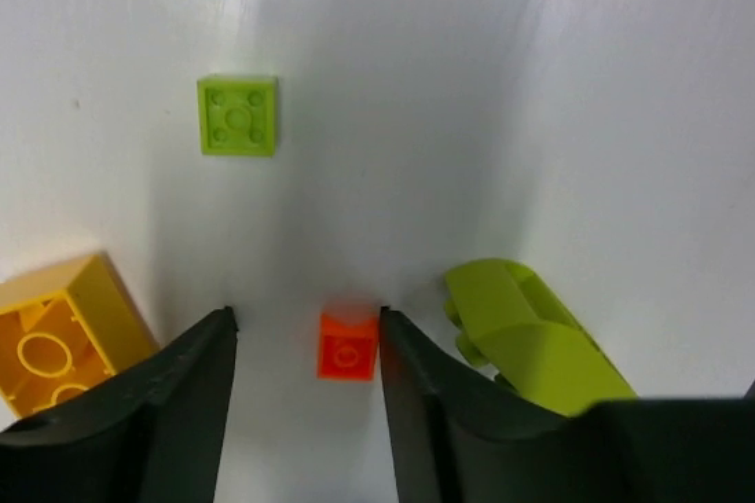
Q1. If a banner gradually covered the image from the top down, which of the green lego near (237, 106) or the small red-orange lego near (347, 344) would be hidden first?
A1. The green lego

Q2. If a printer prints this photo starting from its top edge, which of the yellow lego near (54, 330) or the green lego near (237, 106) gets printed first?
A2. The green lego

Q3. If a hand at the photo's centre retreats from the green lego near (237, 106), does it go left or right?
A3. Right

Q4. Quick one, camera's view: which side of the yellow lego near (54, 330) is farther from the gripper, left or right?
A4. Left

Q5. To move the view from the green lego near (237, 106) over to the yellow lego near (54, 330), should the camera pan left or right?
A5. Left

